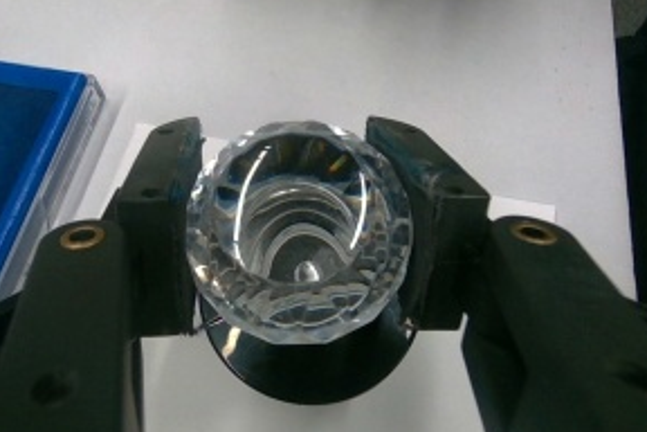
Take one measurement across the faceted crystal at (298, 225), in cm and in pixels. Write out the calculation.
True size ≈ 4.3 cm
Opposite edges: (298, 124), (298, 343)
Apparent size = 343 - 124 = 219 px
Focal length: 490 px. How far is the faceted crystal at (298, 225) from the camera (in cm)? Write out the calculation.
Distance from the camera = focal length · true size / apparent size = 490 · 4.3 / 219 = 9.6 cm
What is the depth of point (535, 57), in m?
0.184
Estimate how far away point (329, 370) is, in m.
0.099
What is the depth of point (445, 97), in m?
0.179
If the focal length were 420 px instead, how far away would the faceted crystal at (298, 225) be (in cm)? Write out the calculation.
Distance from the camera = focal length · true size / apparent size = 420 · 4.3 / 219 = 8.2 cm
